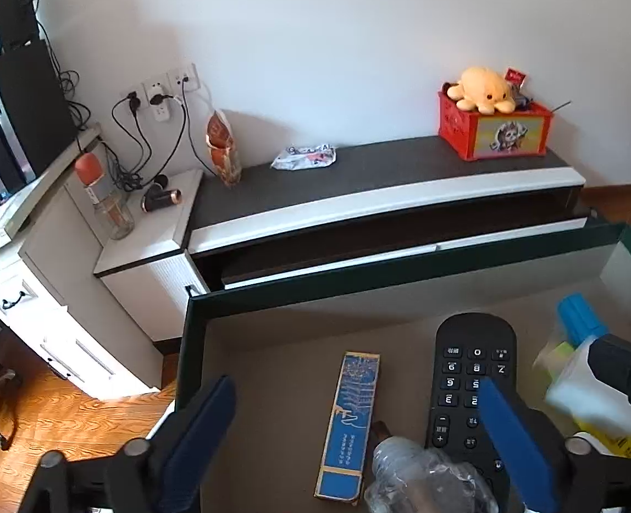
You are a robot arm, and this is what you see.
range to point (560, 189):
0.812 m
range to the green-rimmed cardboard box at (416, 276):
0.171 m
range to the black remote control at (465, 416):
0.135 m
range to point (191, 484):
0.069 m
